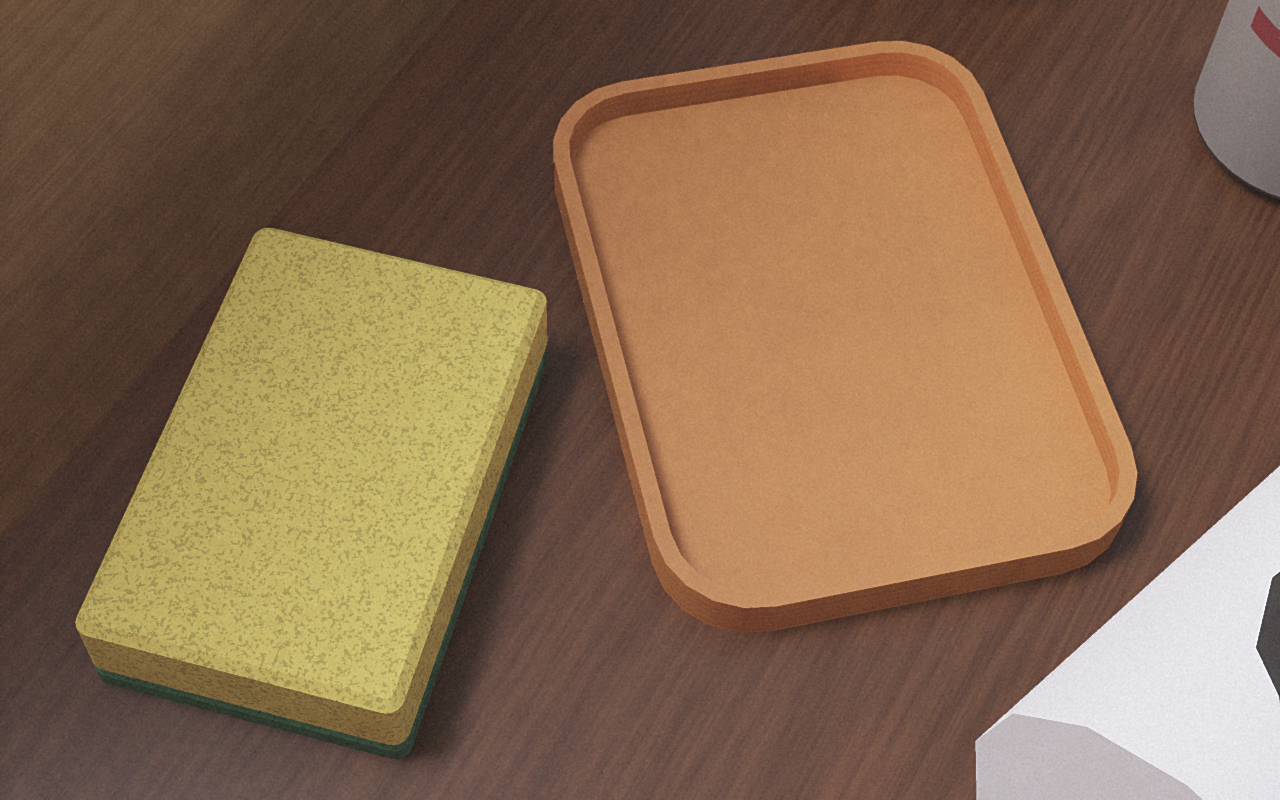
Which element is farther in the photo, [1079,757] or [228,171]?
[228,171]

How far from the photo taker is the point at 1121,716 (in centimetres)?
20.7

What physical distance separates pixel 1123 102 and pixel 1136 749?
0.318 meters

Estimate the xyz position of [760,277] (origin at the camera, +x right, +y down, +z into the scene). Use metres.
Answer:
(0.027, -0.028, 0.460)

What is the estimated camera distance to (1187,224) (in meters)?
0.475

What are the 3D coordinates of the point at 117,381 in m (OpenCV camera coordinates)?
(-0.152, -0.005, 0.590)

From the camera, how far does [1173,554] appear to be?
0.428 metres

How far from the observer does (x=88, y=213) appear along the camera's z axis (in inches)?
21.09

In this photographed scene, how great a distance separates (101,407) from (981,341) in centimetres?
26.9

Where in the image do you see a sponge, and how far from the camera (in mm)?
(321,493), 402 mm

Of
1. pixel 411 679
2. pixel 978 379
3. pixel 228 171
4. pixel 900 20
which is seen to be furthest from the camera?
pixel 228 171

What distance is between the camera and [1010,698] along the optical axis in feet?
1.342

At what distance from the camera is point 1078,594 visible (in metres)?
0.422

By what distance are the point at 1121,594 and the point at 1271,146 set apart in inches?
4.53

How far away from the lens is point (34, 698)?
0.404 m

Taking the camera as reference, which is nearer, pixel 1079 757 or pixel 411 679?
pixel 1079 757

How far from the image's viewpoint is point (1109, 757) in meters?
0.208

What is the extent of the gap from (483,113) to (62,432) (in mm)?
171
